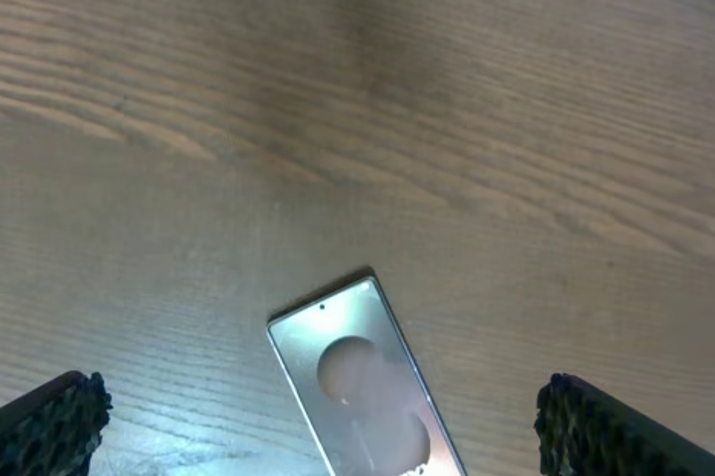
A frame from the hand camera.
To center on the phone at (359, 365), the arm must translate right.
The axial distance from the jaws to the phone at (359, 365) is 186 millimeters.
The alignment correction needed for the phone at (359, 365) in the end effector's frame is 23 millimeters to the right and 156 millimeters down.
